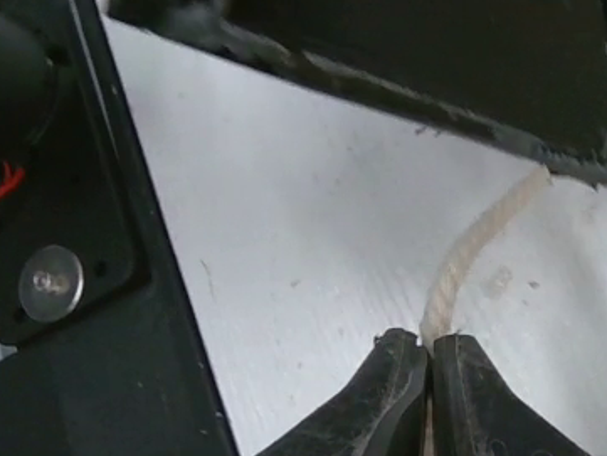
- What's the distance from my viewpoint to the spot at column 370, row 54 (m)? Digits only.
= 0.094
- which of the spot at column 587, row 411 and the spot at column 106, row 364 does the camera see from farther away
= spot at column 106, row 364
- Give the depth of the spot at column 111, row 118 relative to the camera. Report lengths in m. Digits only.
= 0.321
